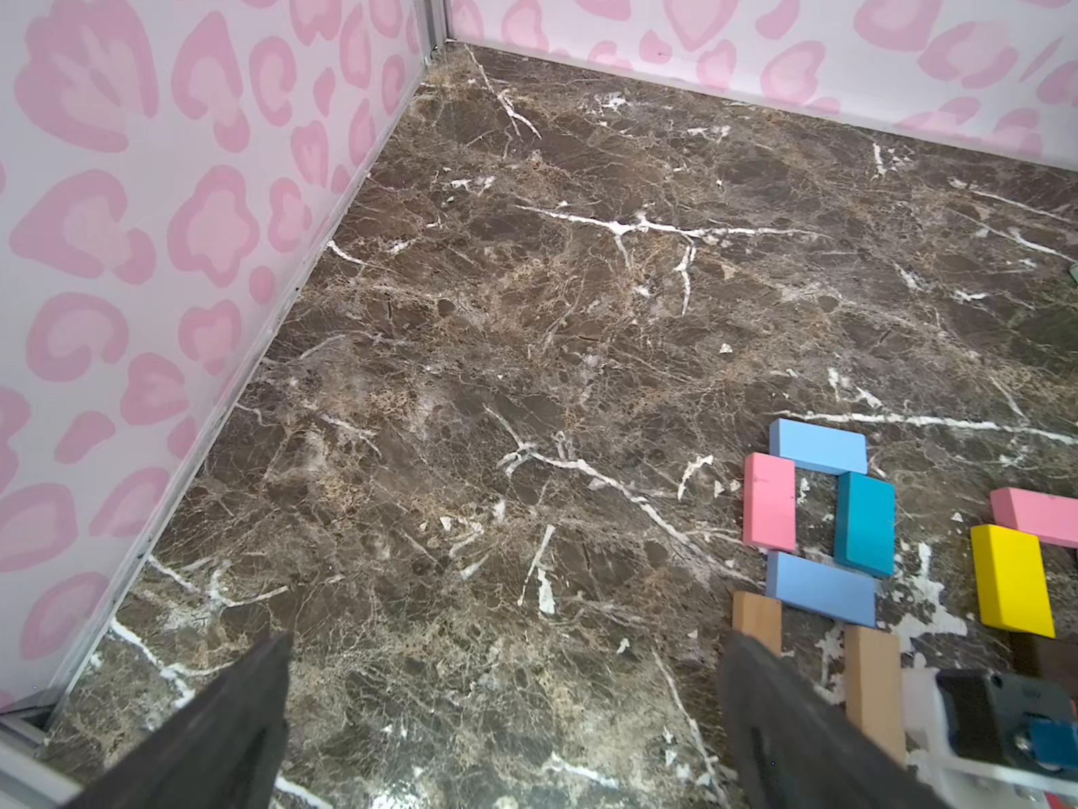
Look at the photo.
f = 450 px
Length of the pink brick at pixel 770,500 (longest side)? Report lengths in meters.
Roughly 0.06 meters at its longest.

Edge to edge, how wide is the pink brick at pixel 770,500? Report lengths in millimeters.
It measures about 35 millimeters.

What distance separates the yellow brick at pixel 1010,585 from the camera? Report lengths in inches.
Maybe 11 inches.

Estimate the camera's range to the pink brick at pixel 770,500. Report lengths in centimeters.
The camera is 31 centimeters from the pink brick at pixel 770,500.

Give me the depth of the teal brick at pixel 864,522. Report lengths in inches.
Around 12 inches.

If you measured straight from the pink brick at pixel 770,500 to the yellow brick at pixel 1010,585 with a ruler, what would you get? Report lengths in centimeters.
They're about 15 centimeters apart.

